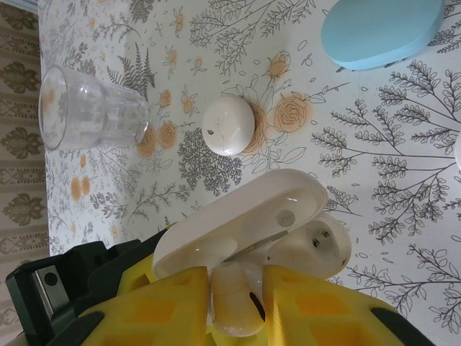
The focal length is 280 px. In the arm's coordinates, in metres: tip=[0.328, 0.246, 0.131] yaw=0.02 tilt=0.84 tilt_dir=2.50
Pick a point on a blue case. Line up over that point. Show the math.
Blue case: at (382, 29)
Where the gripper would land: (236, 280)
Offset right in the picture ≈ 0.028 m
Offset up in the picture ≈ 0.109 m
Picture right, in the arm's axes = (cos(yaw), sin(yaw)) = (cos(0.02), sin(0.02)) = (1.000, 0.020)
Picture up, in the arm's axes = (-sin(yaw), cos(yaw)) = (-0.020, 1.000)
Move = offset right * picture right + offset up * picture up = 0.028 * (1.000, 0.020) + 0.109 * (-0.020, 1.000) = (0.026, 0.110) m
Target = tip + move = (0.328, 0.246) + (0.026, 0.110) = (0.354, 0.356) m
Length of the move = sqrt(0.026^2 + 0.110^2) = 0.113 m
Lined up before moving (within 0.02 m)? 0.113 >= 0.02, so no
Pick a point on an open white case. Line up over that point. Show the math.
Open white case: at (245, 216)
Where the gripper would land: (236, 280)
Offset right in the picture ≈ 0.010 m
Offset up in the picture ≈ 0.022 m
Picture right, in the arm's axes = (cos(yaw), sin(yaw)) = (cos(0.02), sin(0.02)) = (1.000, 0.020)
Picture up, in the arm's axes = (-sin(yaw), cos(yaw)) = (-0.020, 1.000)
Move = offset right * picture right + offset up * picture up = 0.010 * (1.000, 0.020) + 0.022 * (-0.020, 1.000) = (0.010, 0.022) m
Target = tip + move = (0.328, 0.246) + (0.010, 0.022) = (0.338, 0.268) m
Length of the move = sqrt(0.010^2 + 0.022^2) = 0.024 m
Lined up before moving (within 0.02 m)? 0.024 >= 0.02, so no
